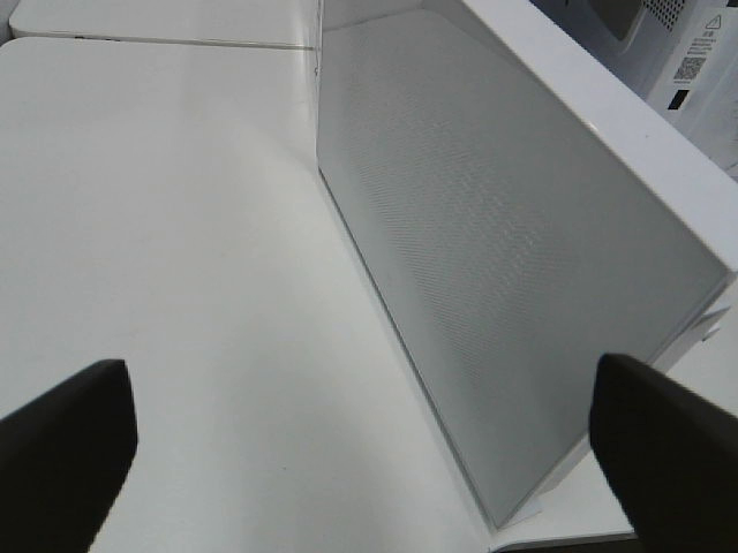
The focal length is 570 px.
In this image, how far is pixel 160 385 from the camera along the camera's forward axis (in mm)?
388

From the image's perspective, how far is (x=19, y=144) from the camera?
0.533 m

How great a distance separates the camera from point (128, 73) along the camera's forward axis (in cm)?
62.6

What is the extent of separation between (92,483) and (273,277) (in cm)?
35.6

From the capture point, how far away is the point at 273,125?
0.588 m

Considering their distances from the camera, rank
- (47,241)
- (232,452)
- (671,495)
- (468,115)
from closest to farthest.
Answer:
(671,495) < (468,115) < (232,452) < (47,241)

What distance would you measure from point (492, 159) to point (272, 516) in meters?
0.242

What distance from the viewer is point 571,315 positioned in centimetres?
22.7

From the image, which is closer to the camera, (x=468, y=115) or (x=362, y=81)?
(x=468, y=115)

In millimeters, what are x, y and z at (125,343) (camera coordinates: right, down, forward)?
(-171, 66, 406)

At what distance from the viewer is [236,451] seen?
1.190 ft

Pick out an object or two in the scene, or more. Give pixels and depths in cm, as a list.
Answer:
- microwave door (507, 265): 26.3 cm

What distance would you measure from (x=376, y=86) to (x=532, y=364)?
0.662 ft

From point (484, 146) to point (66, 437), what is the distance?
211 mm

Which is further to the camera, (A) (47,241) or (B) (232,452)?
(A) (47,241)

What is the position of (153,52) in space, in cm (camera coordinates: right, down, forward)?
(-24.3, -22.8, 65.6)

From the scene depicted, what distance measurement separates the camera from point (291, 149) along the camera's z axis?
0.566 m

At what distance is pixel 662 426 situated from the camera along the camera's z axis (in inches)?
3.82
